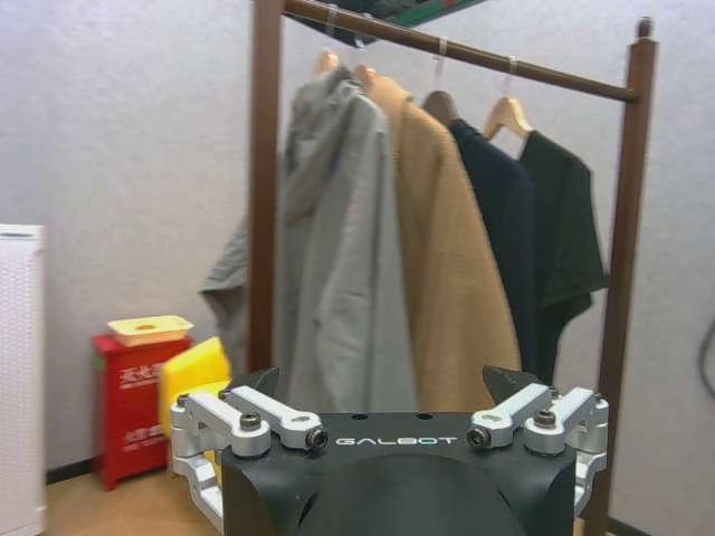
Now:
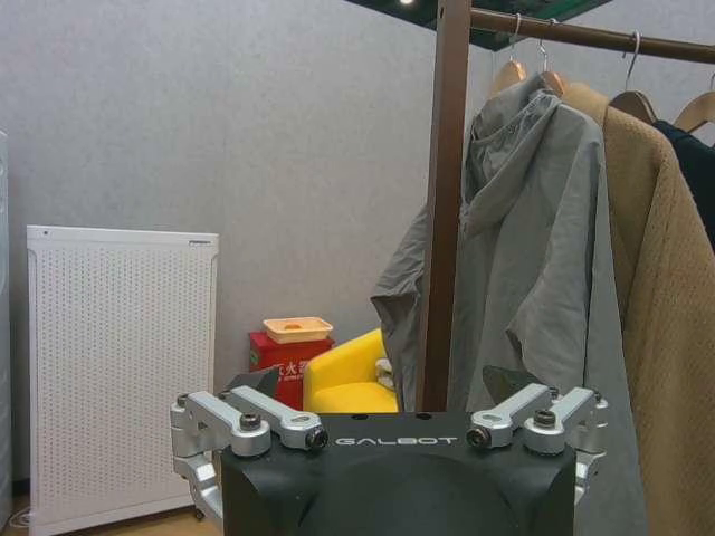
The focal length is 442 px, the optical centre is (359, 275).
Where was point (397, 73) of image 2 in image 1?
hidden
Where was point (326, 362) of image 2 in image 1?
[186, 362]
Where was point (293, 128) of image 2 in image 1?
[139, 110]
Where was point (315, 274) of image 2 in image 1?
[171, 269]
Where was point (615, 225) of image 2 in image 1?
[409, 213]
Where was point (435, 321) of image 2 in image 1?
[256, 313]
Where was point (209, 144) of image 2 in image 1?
[31, 121]
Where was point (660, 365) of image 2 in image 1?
[443, 344]
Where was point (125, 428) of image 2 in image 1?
out of view
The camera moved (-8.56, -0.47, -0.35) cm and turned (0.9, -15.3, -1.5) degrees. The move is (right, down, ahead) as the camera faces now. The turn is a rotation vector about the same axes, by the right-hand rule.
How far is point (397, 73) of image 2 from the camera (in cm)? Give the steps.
Same point in image 1: hidden, so can't triangulate
Estimated depth ≈ 228.1 cm
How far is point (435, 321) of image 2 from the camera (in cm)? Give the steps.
Same point in image 1: (256, 313)
Lens distortion: small
With the camera's turn undone = (256, 313) rotated by (-0.9, 15.3, 1.5) degrees = (375, 318)
Shift in x = 375 - 435 = -60 px
Pixels from centre = 375 - 359 = 16 px
Depth = (focal length · move right - pixels from centre · move ahead) / shift = (442 · (-8.56) - 16 · (-0.35)) / (-60) = (-3783.52 - (-5.6)) / (-60) = -3777.92 / (-60) = 63.0 cm
